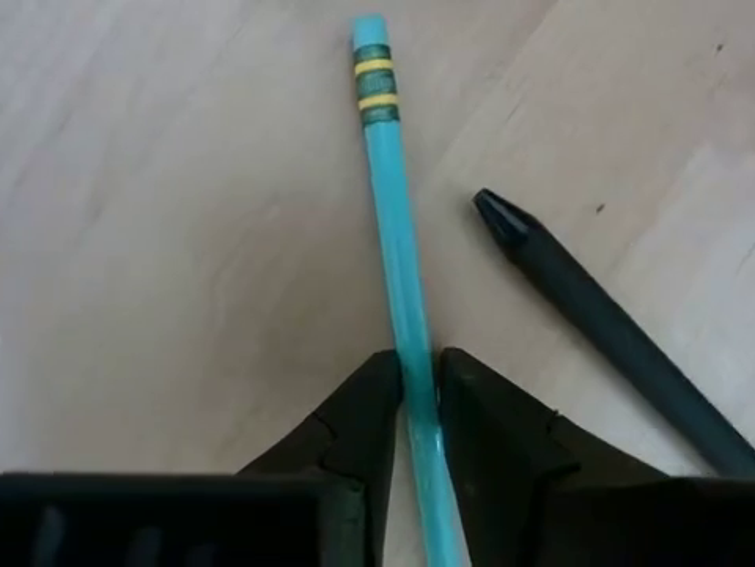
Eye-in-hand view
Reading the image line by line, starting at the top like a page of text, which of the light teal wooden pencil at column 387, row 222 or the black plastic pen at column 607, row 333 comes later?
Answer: The black plastic pen
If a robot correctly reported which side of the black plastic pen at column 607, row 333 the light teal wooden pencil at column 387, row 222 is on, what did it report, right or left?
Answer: Left
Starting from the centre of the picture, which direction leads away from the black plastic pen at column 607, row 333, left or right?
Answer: Left
